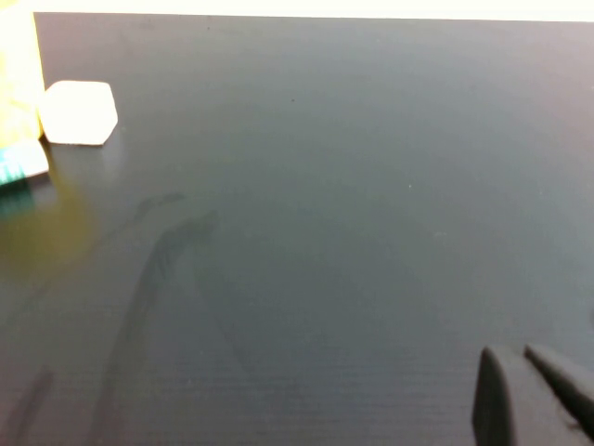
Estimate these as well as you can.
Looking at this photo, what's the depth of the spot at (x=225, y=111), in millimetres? It's roughly 379 millimetres from the lens.
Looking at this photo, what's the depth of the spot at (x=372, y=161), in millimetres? It's roughly 337 millimetres from the lens.
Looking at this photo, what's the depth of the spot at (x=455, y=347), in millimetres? It's roughly 235 millimetres from the lens.
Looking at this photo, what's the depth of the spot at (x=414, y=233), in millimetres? It's roughly 289 millimetres from the lens.
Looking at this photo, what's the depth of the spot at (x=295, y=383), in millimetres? It's roughly 219 millimetres from the lens.
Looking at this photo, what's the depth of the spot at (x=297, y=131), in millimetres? It's roughly 362 millimetres from the lens.
